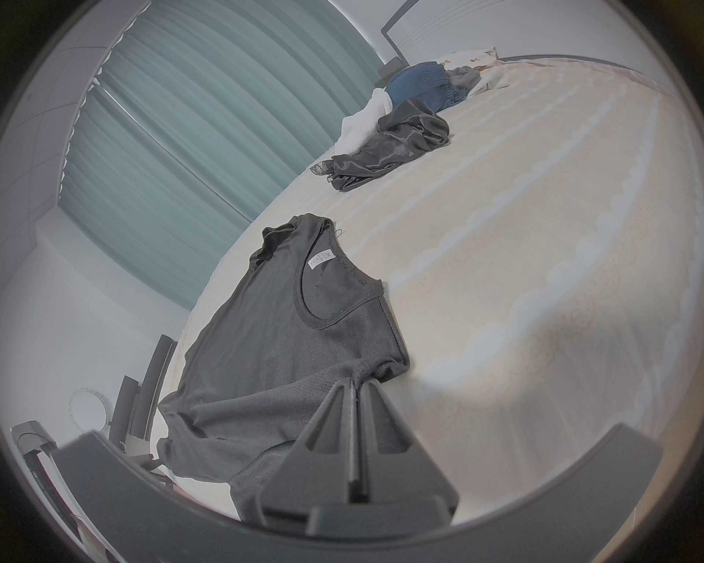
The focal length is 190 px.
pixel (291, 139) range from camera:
1.222 metres
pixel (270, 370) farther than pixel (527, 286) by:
0.091 metres
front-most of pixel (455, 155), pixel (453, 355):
pixel (453, 355)
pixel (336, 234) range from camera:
0.255 metres
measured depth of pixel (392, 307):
0.134 metres
